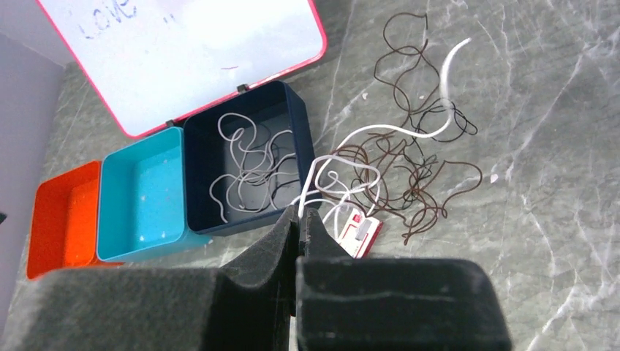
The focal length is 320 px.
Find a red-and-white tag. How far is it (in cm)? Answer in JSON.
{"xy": [360, 229], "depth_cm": 38.3}
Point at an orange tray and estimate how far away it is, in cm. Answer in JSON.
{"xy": [63, 232], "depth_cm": 62.7}
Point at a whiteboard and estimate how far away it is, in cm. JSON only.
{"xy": [169, 53], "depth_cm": 49.0}
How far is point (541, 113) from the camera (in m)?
0.351
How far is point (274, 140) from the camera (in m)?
0.482
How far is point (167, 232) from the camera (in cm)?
52.4
